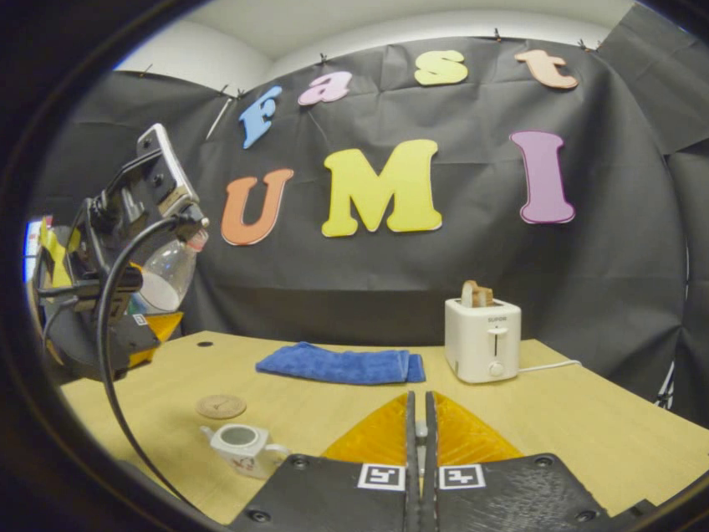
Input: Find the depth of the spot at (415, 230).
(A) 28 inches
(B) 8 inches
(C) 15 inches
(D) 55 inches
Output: A
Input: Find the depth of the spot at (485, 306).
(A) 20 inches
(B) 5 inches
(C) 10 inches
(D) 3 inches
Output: A
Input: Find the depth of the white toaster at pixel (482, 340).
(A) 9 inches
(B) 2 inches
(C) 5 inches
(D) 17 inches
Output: D
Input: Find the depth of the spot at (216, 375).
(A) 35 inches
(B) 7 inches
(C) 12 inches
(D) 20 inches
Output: D
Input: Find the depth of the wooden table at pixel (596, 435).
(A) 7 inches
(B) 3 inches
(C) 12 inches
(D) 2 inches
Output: A
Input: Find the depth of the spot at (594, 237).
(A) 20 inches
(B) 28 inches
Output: A
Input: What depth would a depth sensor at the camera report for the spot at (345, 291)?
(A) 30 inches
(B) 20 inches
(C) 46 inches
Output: A
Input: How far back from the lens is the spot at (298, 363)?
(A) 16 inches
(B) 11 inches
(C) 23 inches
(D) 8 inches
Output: C
